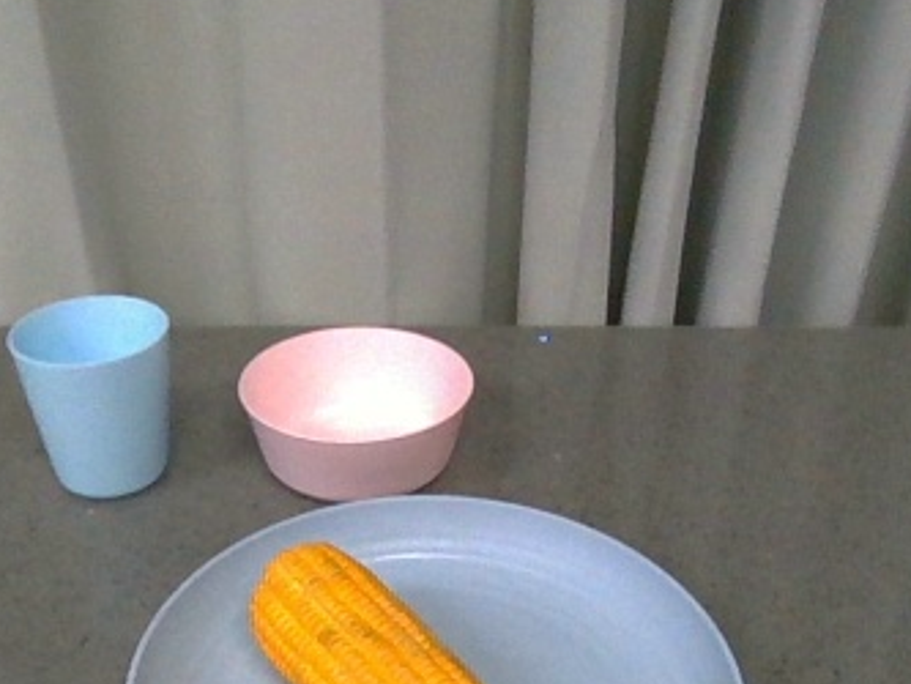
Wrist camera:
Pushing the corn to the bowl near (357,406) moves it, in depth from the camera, farther
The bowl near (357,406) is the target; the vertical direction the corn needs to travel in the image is up.
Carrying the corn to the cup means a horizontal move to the left in the frame.
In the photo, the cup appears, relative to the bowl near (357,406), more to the left.
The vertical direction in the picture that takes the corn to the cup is up.
